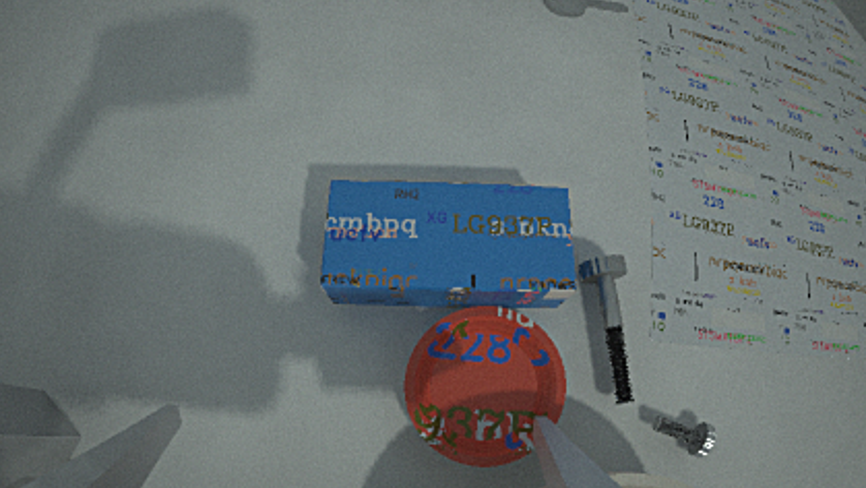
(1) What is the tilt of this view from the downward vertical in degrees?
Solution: 19
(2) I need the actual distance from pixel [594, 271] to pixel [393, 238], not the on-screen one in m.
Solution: 0.076
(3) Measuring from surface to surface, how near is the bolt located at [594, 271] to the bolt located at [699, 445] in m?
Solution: 0.014
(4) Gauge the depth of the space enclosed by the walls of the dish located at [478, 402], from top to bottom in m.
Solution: 0.007
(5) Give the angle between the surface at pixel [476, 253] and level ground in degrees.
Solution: 0
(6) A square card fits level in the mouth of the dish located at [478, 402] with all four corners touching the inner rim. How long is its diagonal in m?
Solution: 0.052
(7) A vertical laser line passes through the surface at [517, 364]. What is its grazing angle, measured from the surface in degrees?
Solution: 89
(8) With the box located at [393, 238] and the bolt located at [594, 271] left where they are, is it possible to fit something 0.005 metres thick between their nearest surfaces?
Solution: yes
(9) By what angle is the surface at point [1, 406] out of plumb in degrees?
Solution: 0
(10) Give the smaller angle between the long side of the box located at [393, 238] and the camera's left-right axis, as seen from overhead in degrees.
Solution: 1
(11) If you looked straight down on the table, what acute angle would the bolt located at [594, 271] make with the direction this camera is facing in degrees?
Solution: 9
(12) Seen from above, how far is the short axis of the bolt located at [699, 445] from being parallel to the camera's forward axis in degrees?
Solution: 25
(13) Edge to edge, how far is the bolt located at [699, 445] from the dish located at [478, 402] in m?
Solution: 0.040
